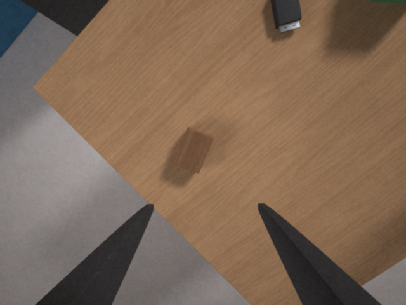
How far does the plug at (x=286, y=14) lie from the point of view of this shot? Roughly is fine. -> around 219 millimeters
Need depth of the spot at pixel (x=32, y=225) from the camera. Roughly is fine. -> around 1138 millimeters
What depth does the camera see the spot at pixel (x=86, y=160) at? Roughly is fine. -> around 1055 millimeters
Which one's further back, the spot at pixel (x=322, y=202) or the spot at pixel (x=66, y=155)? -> the spot at pixel (x=66, y=155)
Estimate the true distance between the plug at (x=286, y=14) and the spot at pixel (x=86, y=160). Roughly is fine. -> around 1148 millimeters
